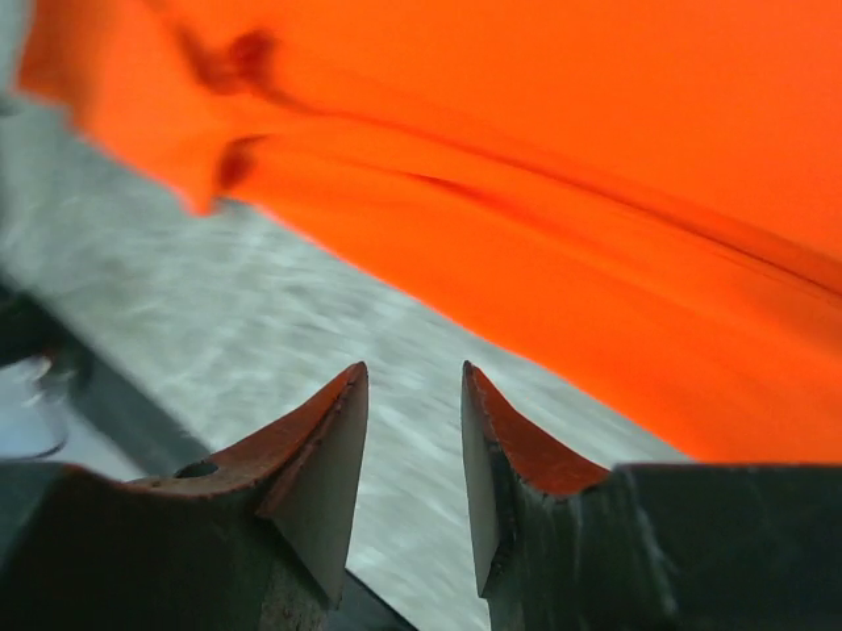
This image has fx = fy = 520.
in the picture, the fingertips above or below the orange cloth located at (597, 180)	Below
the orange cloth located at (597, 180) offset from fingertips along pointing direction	10.9 cm
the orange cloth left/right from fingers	Right 7.8 cm
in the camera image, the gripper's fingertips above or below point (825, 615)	Above
